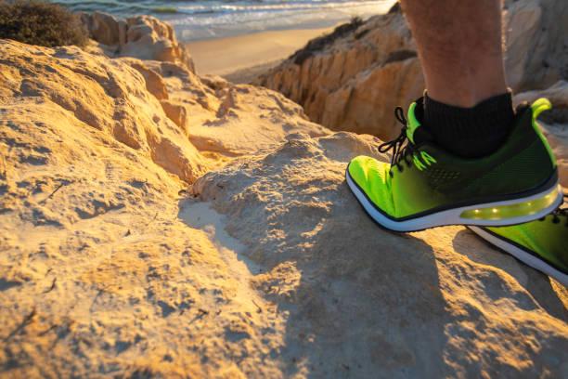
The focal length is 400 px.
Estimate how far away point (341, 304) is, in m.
0.47
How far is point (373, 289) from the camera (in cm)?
49.0
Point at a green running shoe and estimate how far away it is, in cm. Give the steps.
Location: (458, 178)
Edges: (349, 186), (557, 171)
Size in the image = √((557 − 349)² + (186 − 171)²) = 209 px
Real size ≈ 28.1 cm
Distance = focal length × real size / size in the image = 400 × 28.1 / 209 = 53.8 cm
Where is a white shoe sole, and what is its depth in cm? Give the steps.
Location: (457, 213)
Edges: (367, 213), (559, 205)
Size in the image = √((559 − 367)² + (213 − 205)²) = 192 px
Real size ≈ 27.1 cm
Distance = focal length × real size / size in the image = 400 × 27.1 / 192 = 56.5 cm
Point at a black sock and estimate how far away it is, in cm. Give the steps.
Location: (471, 124)
Edges: (426, 126), (512, 122)
Size in the image = √((512 − 426)² + (126 − 122)²) = 86 px
Real size ≈ 11.0 cm
Distance = focal length × real size / size in the image = 400 × 11.0 / 86 = 51.2 cm
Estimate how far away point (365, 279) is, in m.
0.50
